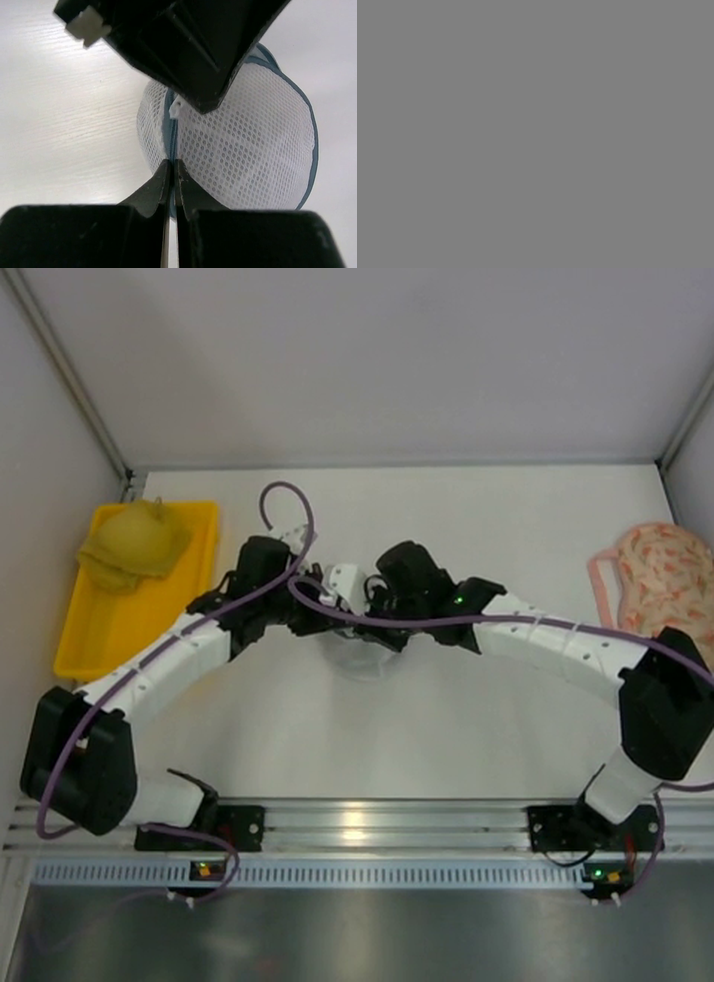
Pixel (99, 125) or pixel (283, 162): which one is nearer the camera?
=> Pixel (283, 162).
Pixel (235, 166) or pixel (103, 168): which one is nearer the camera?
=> Pixel (235, 166).
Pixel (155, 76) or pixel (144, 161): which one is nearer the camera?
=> Pixel (155, 76).
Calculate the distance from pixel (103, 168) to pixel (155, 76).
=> About 7.8 in.
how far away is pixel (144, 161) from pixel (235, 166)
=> About 5.2 in.
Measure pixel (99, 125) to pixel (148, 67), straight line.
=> About 7.5 in.
